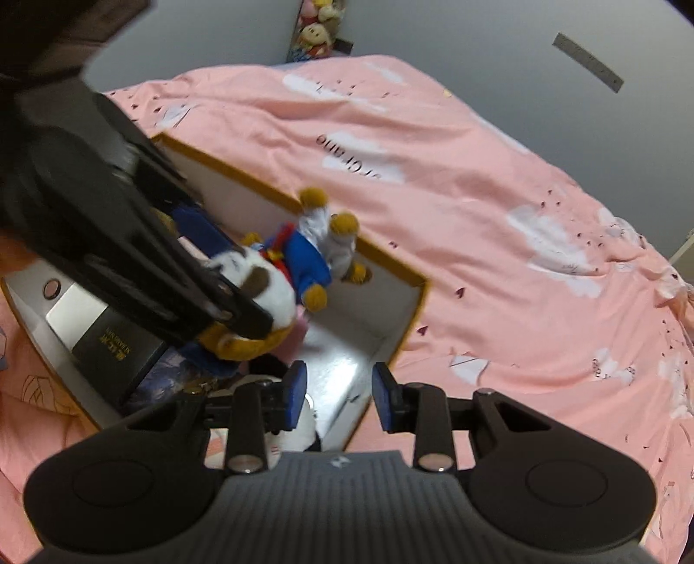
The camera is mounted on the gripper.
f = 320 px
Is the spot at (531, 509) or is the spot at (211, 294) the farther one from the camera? spot at (211, 294)
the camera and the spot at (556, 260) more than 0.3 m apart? Yes
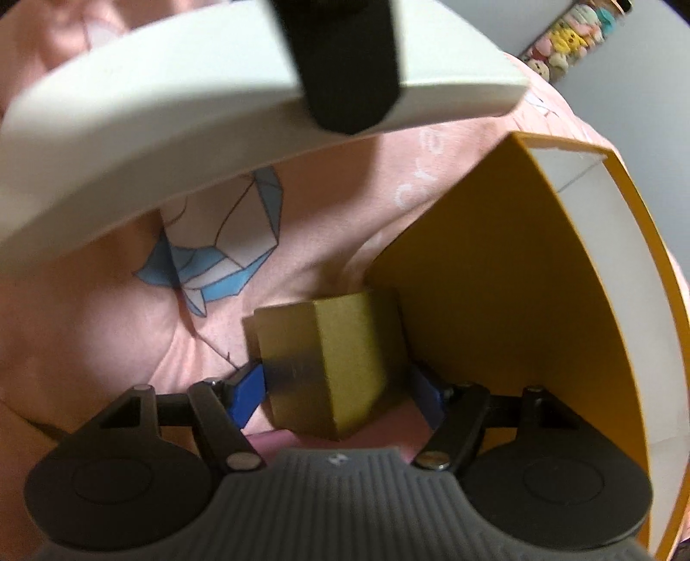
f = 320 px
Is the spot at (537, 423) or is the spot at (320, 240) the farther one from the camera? spot at (320, 240)
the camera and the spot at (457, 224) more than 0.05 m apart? Yes
